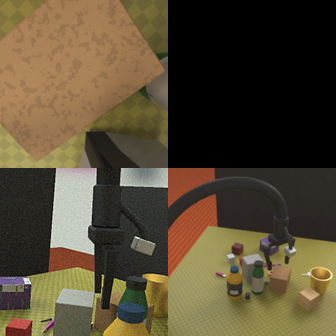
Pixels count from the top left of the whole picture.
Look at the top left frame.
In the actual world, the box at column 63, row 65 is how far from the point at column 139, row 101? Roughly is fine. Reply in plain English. approx 111mm
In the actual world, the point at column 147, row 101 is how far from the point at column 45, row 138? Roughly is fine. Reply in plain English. approx 115mm
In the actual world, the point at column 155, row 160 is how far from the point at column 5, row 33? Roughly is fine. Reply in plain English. approx 154mm
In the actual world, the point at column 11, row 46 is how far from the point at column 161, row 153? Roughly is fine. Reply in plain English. approx 152mm
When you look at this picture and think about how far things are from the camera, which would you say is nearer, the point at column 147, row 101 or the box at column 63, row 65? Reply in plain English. the box at column 63, row 65
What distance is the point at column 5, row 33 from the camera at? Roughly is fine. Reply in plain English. The depth is 138mm.
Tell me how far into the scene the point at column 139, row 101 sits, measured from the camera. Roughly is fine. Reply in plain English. That's 183mm.
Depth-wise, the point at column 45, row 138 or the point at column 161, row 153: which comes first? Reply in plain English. That would be the point at column 45, row 138.
